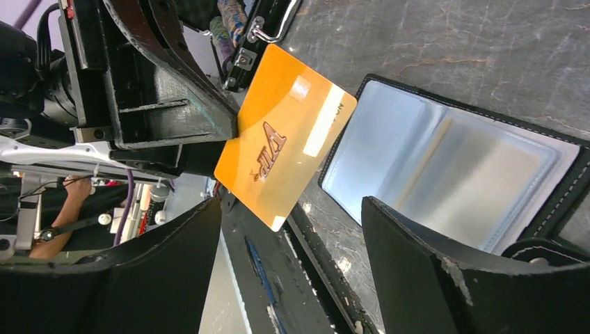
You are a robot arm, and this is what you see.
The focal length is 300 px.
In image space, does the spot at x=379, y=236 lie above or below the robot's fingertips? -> below
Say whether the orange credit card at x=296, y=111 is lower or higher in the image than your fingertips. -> higher
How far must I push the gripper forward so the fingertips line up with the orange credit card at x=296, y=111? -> 0.031 meters
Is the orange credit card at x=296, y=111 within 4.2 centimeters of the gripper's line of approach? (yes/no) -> yes
